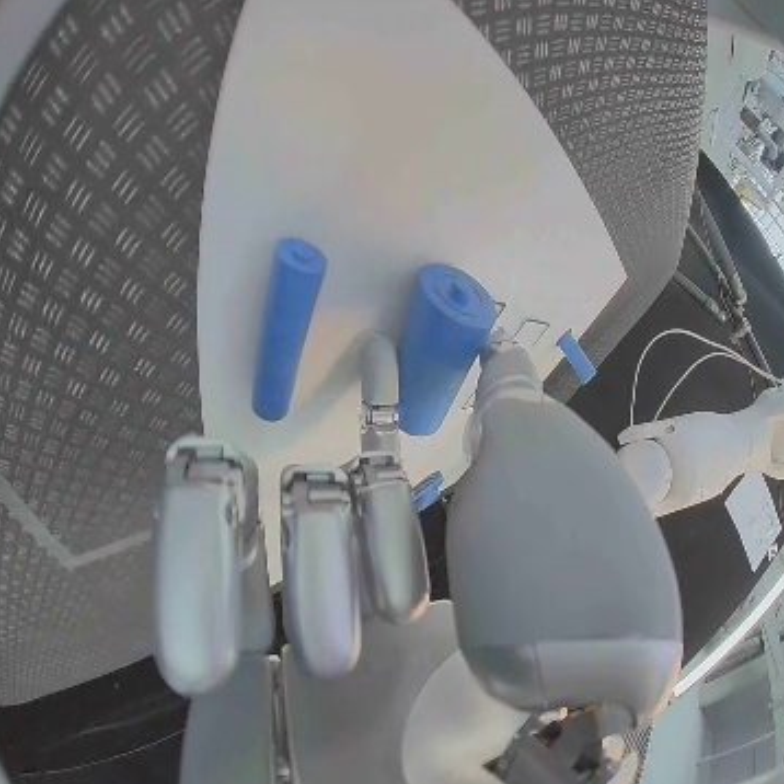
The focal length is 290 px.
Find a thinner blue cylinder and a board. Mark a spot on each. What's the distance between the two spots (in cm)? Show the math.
Thinner blue cylinder: at (285, 323), depth: about 7.2 cm
Board: at (355, 108), depth: about 5.4 cm
Gap across the image: about 4.5 cm
Depth gap = 7.2 - 5.4 = 1.8 cm
Distance = sqrt(gap across the image^2 + depth gap^2) = sqrt(4.5^2 + 1.8^2) = 4.8 cm
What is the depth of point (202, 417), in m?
0.09
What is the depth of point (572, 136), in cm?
10.1
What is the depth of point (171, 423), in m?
0.09
